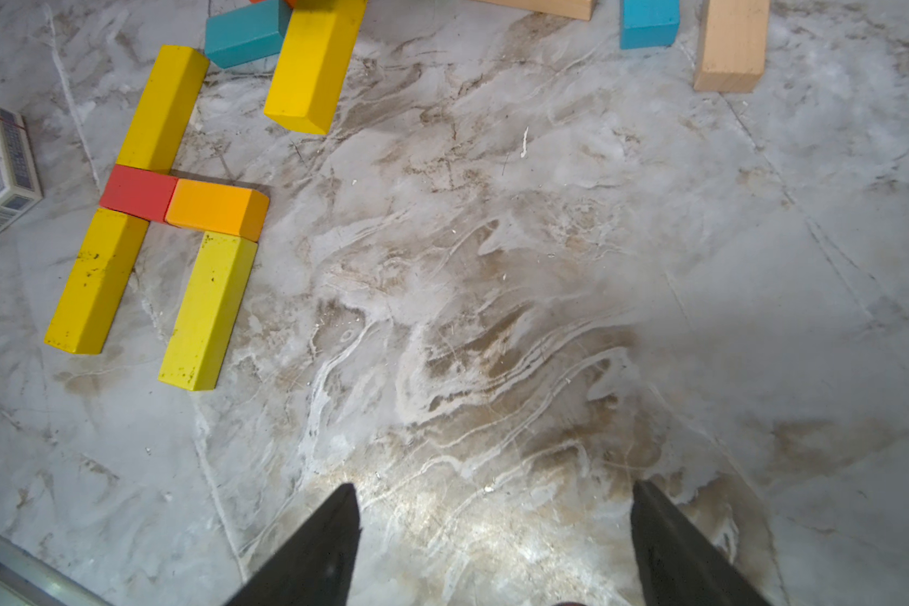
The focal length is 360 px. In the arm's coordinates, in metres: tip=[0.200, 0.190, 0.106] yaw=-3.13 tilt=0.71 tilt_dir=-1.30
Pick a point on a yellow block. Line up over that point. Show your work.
Yellow block: at (80, 325)
Spot straight below the gripper: (538, 445)
Offset right in the picture ≈ -0.294 m
Offset up in the picture ≈ 0.060 m
Picture right, in the arm's axes = (cos(yaw), sin(yaw)) = (cos(-3.13), sin(-3.13)) = (-1.000, -0.012)
Picture up, in the arm's axes = (-sin(yaw), cos(yaw)) = (0.012, -1.000)
Move = offset right · picture right + offset up · picture up = -0.294 · (-1.000, -0.012) + 0.060 · (0.012, -1.000) = (0.295, -0.056) m
Target = tip + move = (0.200, 0.190) + (0.295, -0.056) = (0.495, 0.134) m
Distance to move = √(0.295² + (-0.056)²) = 0.300 m
Lined up before moving (within 0.02 m)? 0.300 ≥ 0.02, so no
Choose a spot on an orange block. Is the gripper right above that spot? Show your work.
Orange block: at (207, 207)
Spot straight below the gripper: (538, 445)
Offset right in the picture ≈ -0.208 m
Offset up in the picture ≈ 0.129 m
Picture right, in the arm's axes = (cos(yaw), sin(yaw)) = (cos(-3.13), sin(-3.13)) = (-1.000, -0.012)
Picture up, in the arm's axes = (-sin(yaw), cos(yaw)) = (0.012, -1.000)
Move = offset right · picture right + offset up · picture up = -0.208 · (-1.000, -0.012) + 0.129 · (0.012, -1.000) = (0.210, -0.127) m
Target = tip + move = (0.200, 0.190) + (0.210, -0.127) = (0.410, 0.063) m
Distance to move = √(0.210² + (-0.127)²) = 0.245 m
Lined up (within 0.02 m)? 0.245 ≥ 0.02, so no
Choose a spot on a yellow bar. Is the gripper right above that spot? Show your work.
Yellow bar: at (199, 340)
Spot straight below the gripper: (538, 445)
Offset right in the picture ≈ -0.199 m
Offset up in the picture ≈ 0.050 m
Picture right, in the arm's axes = (cos(yaw), sin(yaw)) = (cos(-3.13), sin(-3.13)) = (-1.000, -0.012)
Picture up, in the arm's axes = (-sin(yaw), cos(yaw)) = (0.012, -1.000)
Move = offset right · picture right + offset up · picture up = -0.199 · (-1.000, -0.012) + 0.050 · (0.012, -1.000) = (0.200, -0.048) m
Target = tip + move = (0.200, 0.190) + (0.200, -0.048) = (0.400, 0.142) m
Distance to move = √(0.200² + (-0.048)²) = 0.206 m
Lined up (within 0.02 m)? 0.206 ≥ 0.02, so no
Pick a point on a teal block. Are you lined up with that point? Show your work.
Teal block: at (246, 31)
Spot straight below the gripper: (538, 445)
Offset right in the picture ≈ -0.197 m
Offset up in the picture ≈ 0.250 m
Picture right, in the arm's axes = (cos(yaw), sin(yaw)) = (cos(-3.13), sin(-3.13)) = (-1.000, -0.012)
Picture up, in the arm's axes = (-sin(yaw), cos(yaw)) = (0.012, -1.000)
Move = offset right · picture right + offset up · picture up = -0.197 · (-1.000, -0.012) + 0.250 · (0.012, -1.000) = (0.200, -0.248) m
Target = tip + move = (0.200, 0.190) + (0.200, -0.248) = (0.400, -0.058) m
Distance to move = √(0.200² + (-0.248)²) = 0.319 m
Lined up (within 0.02 m)? 0.319 ≥ 0.02, so no
